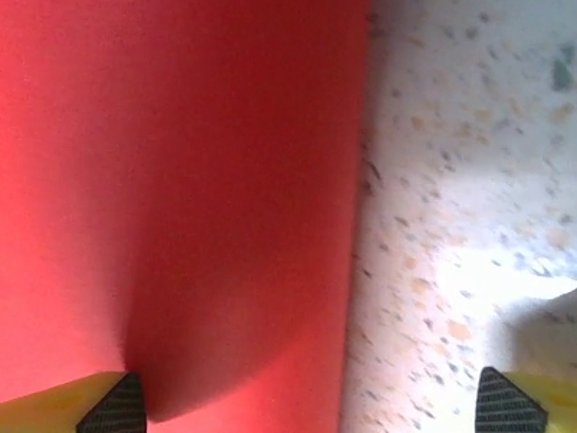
- distance left right from fingers to the red sheet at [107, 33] in inches? A rough figure will do.
= 1 to the left
- how about the red sheet, up or down from the gripper's centerline in the gripper cam?
= up
